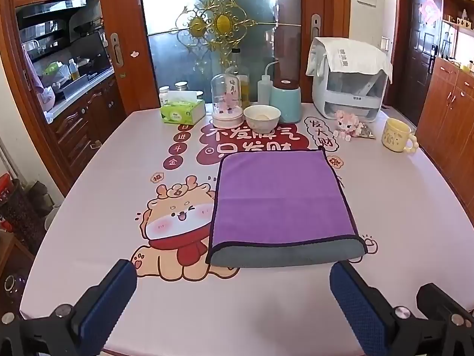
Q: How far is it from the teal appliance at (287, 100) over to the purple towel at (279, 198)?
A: 36.3 cm
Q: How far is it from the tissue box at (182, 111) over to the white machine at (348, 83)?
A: 58.6 cm
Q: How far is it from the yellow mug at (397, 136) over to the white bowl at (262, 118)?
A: 44.5 cm
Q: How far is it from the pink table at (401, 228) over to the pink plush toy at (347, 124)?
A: 36.5 cm
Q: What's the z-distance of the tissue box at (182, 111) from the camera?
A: 72.9 cm
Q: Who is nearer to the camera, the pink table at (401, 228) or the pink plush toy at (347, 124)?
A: the pink table
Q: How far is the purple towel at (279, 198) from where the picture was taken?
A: 49.2 cm
